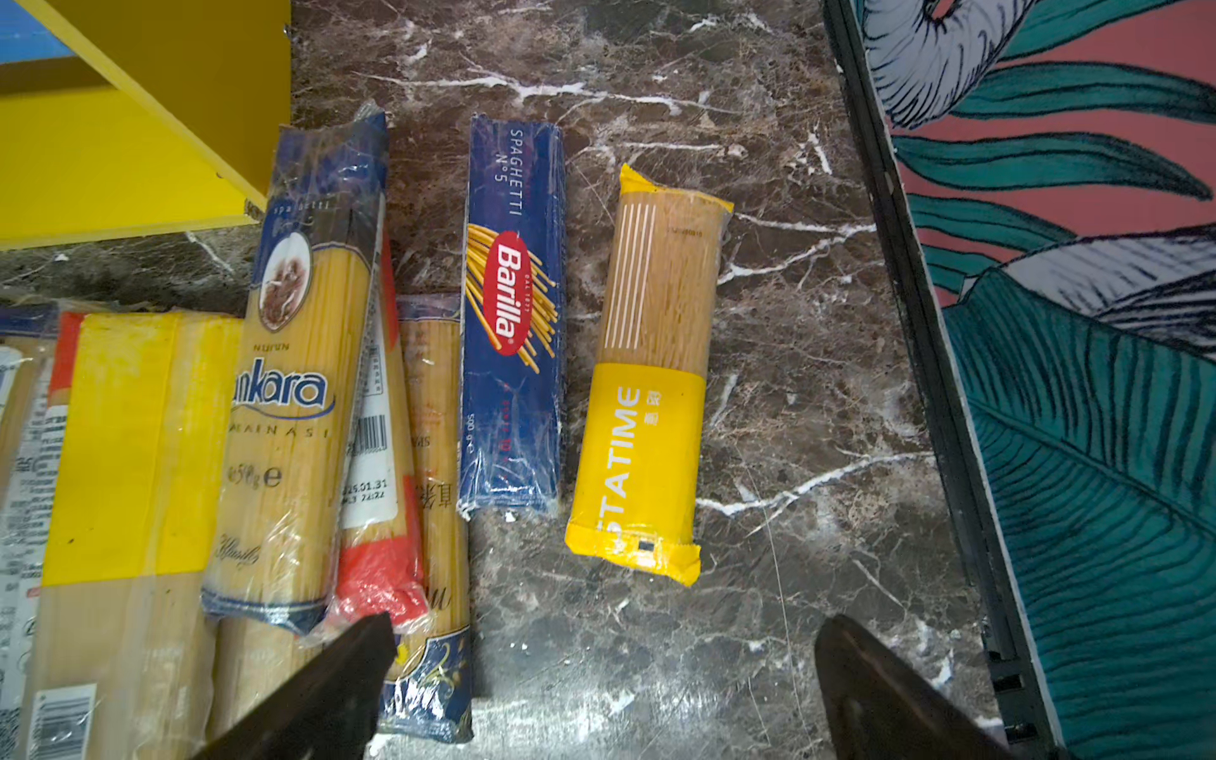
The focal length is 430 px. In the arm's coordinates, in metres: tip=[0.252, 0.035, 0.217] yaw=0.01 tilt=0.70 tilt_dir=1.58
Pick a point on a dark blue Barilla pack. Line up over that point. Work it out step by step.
Dark blue Barilla pack: at (513, 325)
Where the gripper would land: (598, 549)
Error right in the image ~ -0.057 m
Error up in the image ~ 0.133 m
Image right, in the arm's axes = (cos(yaw), sin(yaw)) = (cos(0.01), sin(0.01)) = (1.000, 0.010)
Image up, in the arm's axes = (-sin(yaw), cos(yaw)) = (-0.010, 1.000)
Move = error right * image right + error up * image up = -0.057 * (1.000, 0.010) + 0.133 * (-0.010, 1.000) = (-0.058, 0.132) m
New position = tip + move = (0.252, 0.035) + (-0.058, 0.132) = (0.194, 0.167) m
Length of the move = sqrt((-0.058)**2 + 0.132**2) = 0.144 m
Already lined up (within 0.02 m)? 0.144 >= 0.02, so no
